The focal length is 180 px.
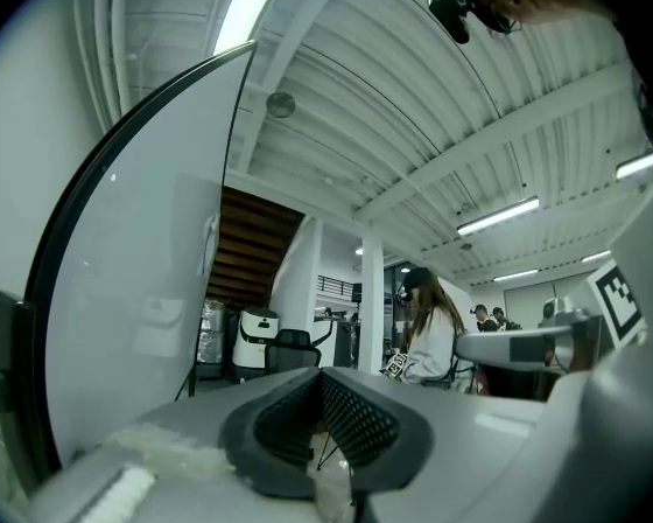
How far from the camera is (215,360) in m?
1.836

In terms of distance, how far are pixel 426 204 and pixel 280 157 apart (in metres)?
2.024

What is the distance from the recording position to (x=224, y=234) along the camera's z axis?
93.65 inches

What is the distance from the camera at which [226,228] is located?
237.6 cm

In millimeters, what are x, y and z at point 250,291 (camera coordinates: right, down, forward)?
(-1436, 554, 3092)

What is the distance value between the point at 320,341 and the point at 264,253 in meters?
1.670

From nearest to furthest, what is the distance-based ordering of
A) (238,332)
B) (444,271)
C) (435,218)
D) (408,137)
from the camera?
(408,137) < (238,332) < (435,218) < (444,271)

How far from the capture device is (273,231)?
266.7 centimetres

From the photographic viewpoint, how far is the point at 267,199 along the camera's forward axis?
2085mm

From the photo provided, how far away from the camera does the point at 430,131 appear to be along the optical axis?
1.372 metres

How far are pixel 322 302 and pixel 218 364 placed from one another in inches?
94.57

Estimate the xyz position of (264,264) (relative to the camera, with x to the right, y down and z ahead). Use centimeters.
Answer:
(-110.2, 4.5, 299.3)

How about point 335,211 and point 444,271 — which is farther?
point 444,271

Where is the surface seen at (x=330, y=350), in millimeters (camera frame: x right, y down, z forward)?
(71, 1247, 2284)

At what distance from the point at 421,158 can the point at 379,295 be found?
5.860 ft

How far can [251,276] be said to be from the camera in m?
2.979

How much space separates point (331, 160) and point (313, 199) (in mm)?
537

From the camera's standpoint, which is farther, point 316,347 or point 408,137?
point 316,347

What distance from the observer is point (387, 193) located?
7.126 ft

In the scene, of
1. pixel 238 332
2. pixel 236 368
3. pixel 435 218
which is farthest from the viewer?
pixel 435 218

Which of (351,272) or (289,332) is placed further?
(351,272)

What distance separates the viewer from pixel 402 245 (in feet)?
10.276

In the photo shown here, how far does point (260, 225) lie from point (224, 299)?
1534 millimetres
